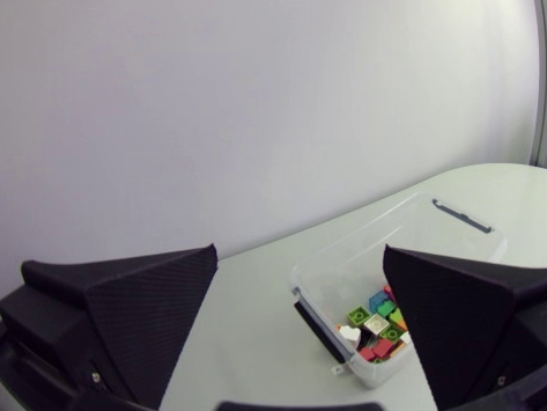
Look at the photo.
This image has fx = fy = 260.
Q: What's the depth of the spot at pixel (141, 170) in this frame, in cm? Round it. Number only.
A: 51
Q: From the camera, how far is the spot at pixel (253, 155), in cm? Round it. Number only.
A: 57
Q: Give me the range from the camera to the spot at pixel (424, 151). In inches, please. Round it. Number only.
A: 27
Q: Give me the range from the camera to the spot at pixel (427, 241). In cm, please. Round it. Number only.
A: 42
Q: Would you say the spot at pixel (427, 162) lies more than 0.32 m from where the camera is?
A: yes
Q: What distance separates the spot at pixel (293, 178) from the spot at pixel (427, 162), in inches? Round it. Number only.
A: 18
